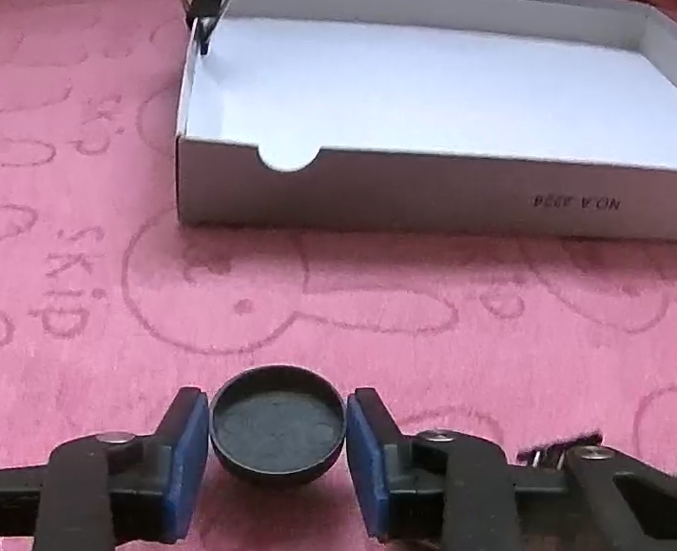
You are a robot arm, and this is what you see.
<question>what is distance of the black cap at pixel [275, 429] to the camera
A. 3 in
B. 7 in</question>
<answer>B. 7 in</answer>
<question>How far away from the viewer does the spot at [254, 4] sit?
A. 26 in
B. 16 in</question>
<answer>B. 16 in</answer>
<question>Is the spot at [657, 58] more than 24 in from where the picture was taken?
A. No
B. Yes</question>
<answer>A. No</answer>
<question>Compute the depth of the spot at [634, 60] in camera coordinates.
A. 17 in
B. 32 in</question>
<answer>A. 17 in</answer>
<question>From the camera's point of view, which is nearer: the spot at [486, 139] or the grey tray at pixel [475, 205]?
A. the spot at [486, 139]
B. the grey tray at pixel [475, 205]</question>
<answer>B. the grey tray at pixel [475, 205]</answer>
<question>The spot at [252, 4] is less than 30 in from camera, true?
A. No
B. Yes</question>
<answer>B. Yes</answer>
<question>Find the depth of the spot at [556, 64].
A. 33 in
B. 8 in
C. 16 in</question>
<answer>C. 16 in</answer>
